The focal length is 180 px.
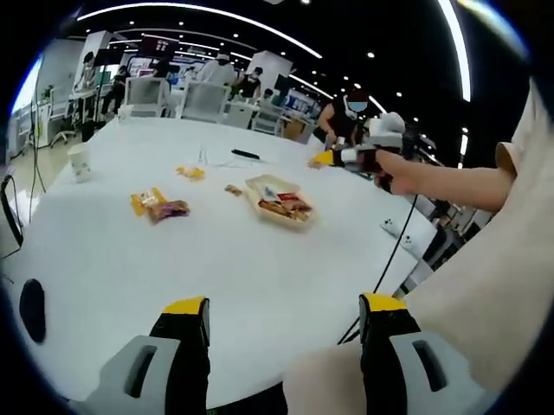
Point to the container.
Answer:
(277, 201)

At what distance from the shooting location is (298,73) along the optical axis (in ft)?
15.640

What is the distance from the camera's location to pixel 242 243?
345mm

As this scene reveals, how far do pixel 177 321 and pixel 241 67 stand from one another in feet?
22.705

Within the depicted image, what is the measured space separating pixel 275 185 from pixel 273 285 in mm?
340

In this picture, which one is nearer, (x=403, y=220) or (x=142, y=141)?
(x=142, y=141)

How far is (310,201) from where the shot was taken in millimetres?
596

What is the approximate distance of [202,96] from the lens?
1.366 meters

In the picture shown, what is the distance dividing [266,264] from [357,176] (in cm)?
119.0

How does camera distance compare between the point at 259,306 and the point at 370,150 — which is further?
the point at 370,150

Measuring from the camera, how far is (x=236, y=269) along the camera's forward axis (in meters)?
0.293

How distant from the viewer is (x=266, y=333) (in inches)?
8.64

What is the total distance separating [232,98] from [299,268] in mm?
3294

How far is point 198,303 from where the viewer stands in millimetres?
93

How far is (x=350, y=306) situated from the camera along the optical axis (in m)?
0.311

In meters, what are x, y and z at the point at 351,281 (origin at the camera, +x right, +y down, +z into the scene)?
(0.160, 0.155, 0.371)

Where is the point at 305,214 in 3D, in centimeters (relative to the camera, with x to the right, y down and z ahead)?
(6.8, 0.7, 49.8)

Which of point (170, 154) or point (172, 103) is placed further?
point (172, 103)
